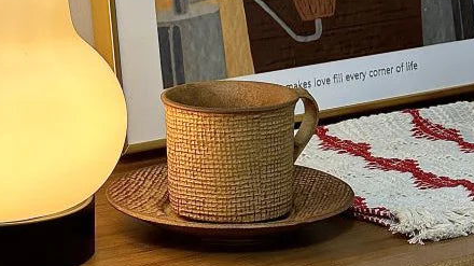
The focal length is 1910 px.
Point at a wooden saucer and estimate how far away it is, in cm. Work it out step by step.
Pixel: (159, 211)
Edges: (108, 198), (349, 207)
Apparent size = √((349 − 108)² + (207 − 198)²) = 241 px
Actual size ≈ 15.0 cm
Distance from the camera = focal length × actual size ÷ apparent size = 1910 × 15.0 ÷ 241 = 118.9 cm
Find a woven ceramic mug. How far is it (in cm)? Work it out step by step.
Pixel: (234, 149)
Edges: (178, 212), (289, 87)
Apparent size = √((289 − 178)² + (212 − 87)²) = 167 px
Actual size ≈ 10.0 cm
Distance from the camera = focal length × actual size ÷ apparent size = 1910 × 10.0 ÷ 167 = 114.4 cm
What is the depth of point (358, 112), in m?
1.43
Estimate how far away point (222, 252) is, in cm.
114.8
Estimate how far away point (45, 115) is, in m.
1.10
